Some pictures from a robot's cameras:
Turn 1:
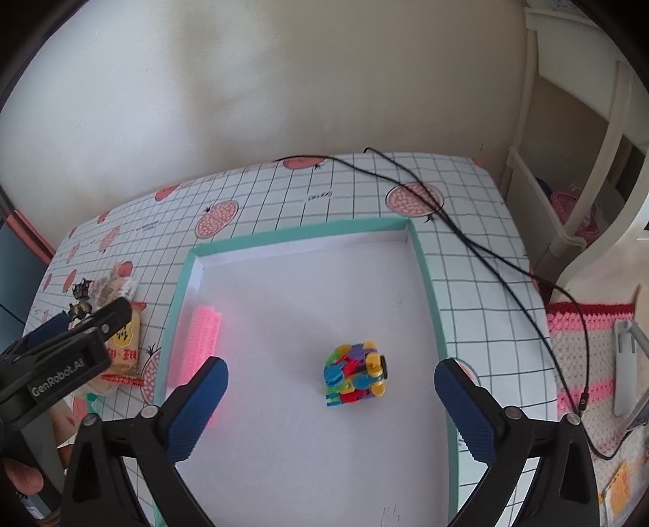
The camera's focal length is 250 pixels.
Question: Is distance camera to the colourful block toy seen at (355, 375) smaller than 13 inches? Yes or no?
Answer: Yes.

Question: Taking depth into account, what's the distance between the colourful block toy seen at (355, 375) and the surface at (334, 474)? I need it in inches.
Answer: 3.2 inches.

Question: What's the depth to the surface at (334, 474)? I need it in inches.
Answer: 5.6 inches.

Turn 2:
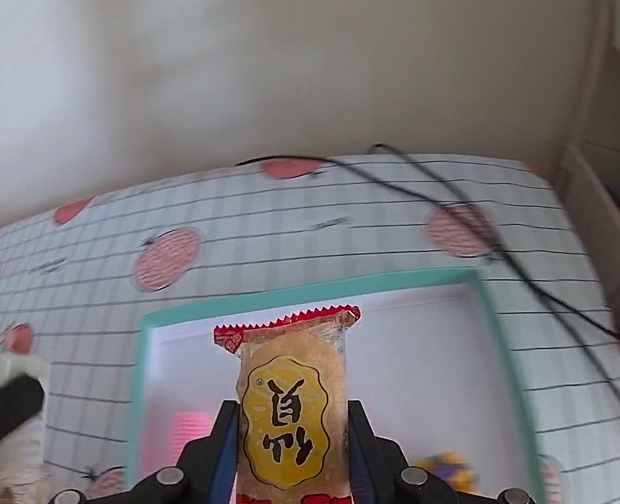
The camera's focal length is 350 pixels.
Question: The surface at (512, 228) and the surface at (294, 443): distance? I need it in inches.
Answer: 10.7 inches.

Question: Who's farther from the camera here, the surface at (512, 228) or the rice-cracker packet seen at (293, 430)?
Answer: The surface at (512, 228).

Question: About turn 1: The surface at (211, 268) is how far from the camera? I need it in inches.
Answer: 10.2 inches.

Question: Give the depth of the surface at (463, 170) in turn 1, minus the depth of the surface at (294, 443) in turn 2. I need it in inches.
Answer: 7.6 inches.

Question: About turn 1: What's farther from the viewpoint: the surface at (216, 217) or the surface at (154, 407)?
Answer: The surface at (216, 217).

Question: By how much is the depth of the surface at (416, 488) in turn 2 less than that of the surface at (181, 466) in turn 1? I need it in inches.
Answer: 3.4 inches.

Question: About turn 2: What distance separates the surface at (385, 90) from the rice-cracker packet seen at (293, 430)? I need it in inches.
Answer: 14.7 inches.

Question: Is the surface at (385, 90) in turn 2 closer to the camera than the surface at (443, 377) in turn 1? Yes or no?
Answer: No.

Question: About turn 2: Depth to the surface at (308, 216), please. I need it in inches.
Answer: 12.0 inches.

